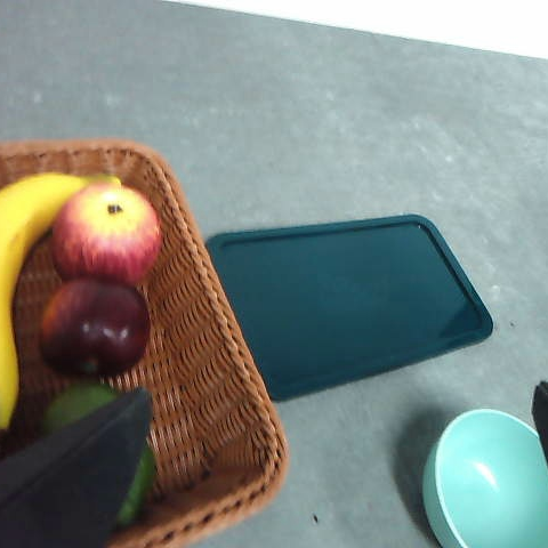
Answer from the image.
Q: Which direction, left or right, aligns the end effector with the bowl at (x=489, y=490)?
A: right
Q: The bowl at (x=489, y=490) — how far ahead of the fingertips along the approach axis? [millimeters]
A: 230 mm
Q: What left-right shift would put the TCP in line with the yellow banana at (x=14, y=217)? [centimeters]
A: 21.9 cm to the left
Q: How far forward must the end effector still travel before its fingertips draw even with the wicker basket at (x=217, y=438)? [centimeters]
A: 17.9 cm
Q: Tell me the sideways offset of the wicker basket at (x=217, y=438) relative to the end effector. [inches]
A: 3.3 in to the left
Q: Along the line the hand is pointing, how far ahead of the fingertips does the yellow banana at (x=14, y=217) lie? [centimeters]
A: 23.0 cm
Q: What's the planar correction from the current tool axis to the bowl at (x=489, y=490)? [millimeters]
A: 117 mm to the right, 242 mm down
